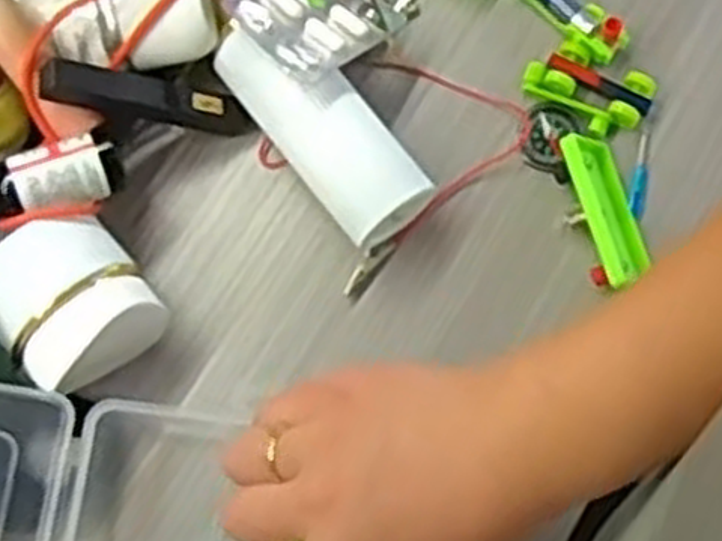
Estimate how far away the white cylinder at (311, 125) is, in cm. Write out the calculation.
Opposite edges: (234, 26), (402, 229)
True size ≈ 12.1 cm
Size in pixels = √((402 - 234)² + (229 - 26)²) = 264 px
Focal length ≈ 1150 px
Depth = focal length × true size / size in pixels = 1150 × 12.1 / 264 = 52.7 cm
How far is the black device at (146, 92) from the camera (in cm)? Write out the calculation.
Opposite edges: (38, 86), (245, 110)
True size ≈ 9.3 cm
Size in pixels = √((245 - 38)² + (110 - 86)²) = 208 px
Depth = focal length × true size / size in pixels = 1150 × 9.3 / 208 = 51.4 cm
